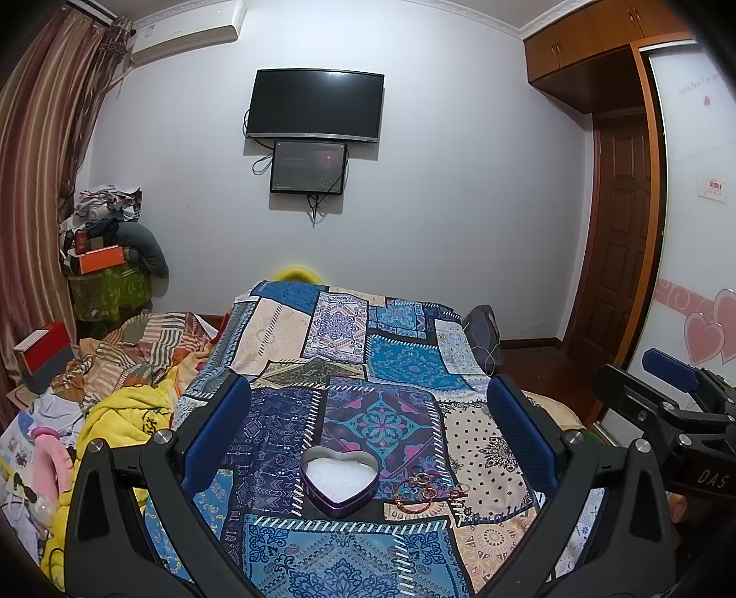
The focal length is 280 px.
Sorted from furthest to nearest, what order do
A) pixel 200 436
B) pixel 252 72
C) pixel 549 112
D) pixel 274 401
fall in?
pixel 549 112 → pixel 252 72 → pixel 274 401 → pixel 200 436

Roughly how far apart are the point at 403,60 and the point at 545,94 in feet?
3.730

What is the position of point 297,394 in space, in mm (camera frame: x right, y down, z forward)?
(-126, 172, 464)

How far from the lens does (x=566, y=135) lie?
60.14 inches

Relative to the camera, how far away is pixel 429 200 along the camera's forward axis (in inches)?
62.12

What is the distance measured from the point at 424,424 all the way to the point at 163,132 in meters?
2.014

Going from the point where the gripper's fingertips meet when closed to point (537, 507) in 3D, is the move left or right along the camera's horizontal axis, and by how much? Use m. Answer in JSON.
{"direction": "right", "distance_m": 0.221}

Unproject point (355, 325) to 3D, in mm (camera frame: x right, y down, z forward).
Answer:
(-43, 88, 862)

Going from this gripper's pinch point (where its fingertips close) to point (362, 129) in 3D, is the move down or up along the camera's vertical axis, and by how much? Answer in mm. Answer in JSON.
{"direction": "up", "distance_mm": 942}

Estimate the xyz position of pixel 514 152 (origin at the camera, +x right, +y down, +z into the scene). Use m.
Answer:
(0.969, -0.961, 1.537)

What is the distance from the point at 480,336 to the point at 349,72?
175.0 centimetres

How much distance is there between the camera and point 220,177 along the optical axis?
53.86 inches

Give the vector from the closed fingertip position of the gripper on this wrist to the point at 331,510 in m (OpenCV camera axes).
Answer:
(-0.041, 0.204, 0.116)

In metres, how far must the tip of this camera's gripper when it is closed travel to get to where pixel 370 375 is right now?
0.494

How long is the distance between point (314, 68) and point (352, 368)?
1574 mm

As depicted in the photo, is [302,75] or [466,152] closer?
[302,75]

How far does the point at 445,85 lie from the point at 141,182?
2.019 metres

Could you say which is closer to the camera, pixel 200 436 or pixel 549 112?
pixel 200 436

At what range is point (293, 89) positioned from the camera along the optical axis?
47.70 inches

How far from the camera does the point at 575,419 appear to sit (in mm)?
435

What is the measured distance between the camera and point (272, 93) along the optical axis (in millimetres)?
1199

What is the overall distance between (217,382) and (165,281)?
1.448 meters

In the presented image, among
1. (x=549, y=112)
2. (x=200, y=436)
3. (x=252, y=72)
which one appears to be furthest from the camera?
(x=549, y=112)

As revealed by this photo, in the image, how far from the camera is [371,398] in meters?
0.475

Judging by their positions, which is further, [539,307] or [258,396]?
[539,307]

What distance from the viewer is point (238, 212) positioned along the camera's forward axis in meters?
1.451

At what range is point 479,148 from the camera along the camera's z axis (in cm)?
150.7
